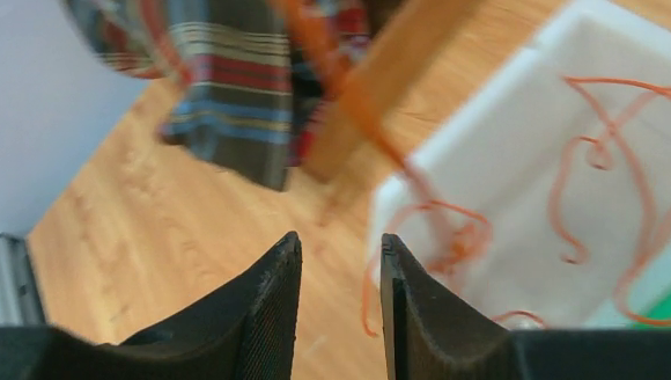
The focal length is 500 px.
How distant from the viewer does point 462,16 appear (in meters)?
0.359

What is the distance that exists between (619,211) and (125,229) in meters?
0.430

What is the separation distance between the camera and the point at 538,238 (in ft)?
0.896

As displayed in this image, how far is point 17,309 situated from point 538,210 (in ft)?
1.788

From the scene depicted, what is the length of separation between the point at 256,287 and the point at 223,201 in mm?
342

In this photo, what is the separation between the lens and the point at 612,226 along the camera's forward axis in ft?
0.833

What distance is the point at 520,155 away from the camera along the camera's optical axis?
0.277 meters

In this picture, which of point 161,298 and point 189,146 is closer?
point 189,146

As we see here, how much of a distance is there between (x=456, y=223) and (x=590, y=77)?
10.6cm

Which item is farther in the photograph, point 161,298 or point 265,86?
point 161,298

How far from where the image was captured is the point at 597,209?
0.261 m

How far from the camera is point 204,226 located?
43.5 cm

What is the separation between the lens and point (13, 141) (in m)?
0.578

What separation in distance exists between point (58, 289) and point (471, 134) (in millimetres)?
465

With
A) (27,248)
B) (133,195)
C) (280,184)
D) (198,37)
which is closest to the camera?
(198,37)

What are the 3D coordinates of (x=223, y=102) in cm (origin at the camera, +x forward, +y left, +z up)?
(29.6, 6.5, 5.2)

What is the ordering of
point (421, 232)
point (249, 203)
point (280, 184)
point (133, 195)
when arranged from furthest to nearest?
point (133, 195)
point (249, 203)
point (280, 184)
point (421, 232)

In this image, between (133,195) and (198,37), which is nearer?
(198,37)

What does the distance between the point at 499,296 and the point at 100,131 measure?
1.737 feet

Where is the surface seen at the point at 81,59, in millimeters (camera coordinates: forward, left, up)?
(565, 282, 145)

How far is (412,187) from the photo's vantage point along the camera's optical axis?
24.7cm

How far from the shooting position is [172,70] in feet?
1.063

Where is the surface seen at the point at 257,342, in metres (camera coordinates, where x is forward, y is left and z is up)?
(0.086, 0.013, -0.026)
